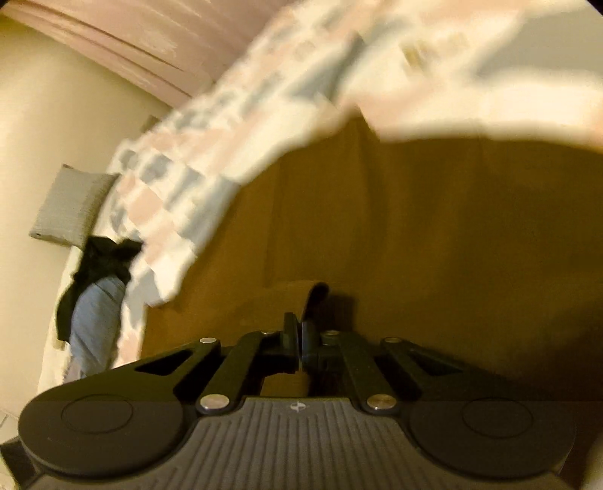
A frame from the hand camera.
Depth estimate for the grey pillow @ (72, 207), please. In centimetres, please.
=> roughly 100.3 centimetres
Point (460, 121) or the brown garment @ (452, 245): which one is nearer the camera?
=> the brown garment @ (452, 245)
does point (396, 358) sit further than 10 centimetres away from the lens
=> no
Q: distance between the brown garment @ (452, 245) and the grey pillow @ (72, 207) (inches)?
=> roughly 59.2 inches
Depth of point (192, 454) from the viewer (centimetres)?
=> roughly 4.0 centimetres
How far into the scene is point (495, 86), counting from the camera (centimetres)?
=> roughly 13.1 centimetres
